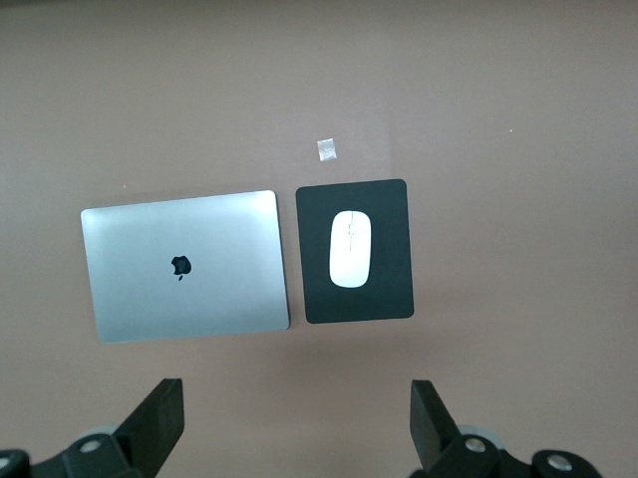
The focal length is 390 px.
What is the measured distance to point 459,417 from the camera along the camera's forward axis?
0.587m

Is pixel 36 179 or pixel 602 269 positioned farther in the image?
pixel 36 179

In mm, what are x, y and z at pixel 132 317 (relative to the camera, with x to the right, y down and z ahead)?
(-294, 114, 594)

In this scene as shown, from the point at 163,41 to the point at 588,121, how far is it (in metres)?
0.621

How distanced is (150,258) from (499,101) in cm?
56.0

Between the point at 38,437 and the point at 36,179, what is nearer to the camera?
the point at 36,179

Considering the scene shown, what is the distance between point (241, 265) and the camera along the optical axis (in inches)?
22.62

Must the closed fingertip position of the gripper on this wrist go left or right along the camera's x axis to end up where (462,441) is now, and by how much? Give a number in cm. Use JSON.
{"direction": "right", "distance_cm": 4.9}

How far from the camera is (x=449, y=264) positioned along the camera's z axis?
0.568 m

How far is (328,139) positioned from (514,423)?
512mm

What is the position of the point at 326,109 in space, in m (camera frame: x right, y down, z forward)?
(0.006, -0.194, 0.558)

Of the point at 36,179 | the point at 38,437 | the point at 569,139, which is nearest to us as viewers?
the point at 569,139

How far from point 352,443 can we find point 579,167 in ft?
1.745

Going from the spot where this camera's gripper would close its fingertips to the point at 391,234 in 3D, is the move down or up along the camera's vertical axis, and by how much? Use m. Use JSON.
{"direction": "up", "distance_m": 0.075}

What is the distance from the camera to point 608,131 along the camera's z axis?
0.539 m

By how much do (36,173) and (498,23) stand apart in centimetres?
71.8

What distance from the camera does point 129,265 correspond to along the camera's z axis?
0.585m

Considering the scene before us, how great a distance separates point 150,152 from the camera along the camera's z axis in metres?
0.578

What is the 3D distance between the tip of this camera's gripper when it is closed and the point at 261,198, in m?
0.428

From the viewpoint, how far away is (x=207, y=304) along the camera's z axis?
58.3 cm

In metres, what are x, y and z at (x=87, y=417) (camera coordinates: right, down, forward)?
(-0.382, 0.284, 0.623)

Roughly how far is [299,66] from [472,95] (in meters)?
0.249

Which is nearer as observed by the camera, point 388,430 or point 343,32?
point 343,32

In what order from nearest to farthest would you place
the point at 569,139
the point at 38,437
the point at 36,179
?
the point at 569,139, the point at 36,179, the point at 38,437

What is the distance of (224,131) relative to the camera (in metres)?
0.569

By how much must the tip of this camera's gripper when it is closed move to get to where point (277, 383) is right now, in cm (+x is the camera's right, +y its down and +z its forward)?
(-5.9, 15.6, 43.5)

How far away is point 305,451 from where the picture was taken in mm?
606
